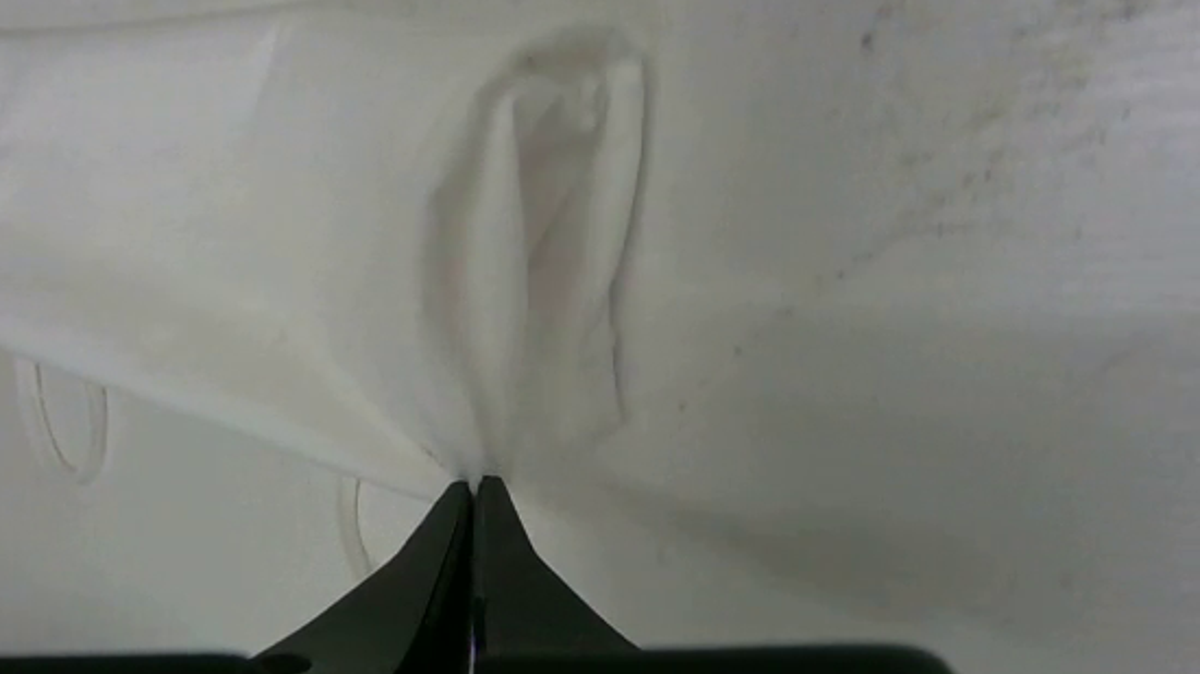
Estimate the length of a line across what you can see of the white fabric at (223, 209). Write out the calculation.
True span ≈ 11.5 cm
Edge pixels: (223, 18), (223, 422)
Span in pixels = 422 - 18 = 404 px
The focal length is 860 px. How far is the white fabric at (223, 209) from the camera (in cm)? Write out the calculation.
Depth = focal length * true span / span in pixels = 860 * 11.5 / 404 = 24.5 cm
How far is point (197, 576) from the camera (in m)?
0.294
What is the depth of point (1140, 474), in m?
0.133
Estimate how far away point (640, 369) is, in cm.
18.2
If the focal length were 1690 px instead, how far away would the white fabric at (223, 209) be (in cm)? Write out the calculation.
Depth = focal length * true span / span in pixels = 1690 * 11.5 / 404 = 48.1 cm
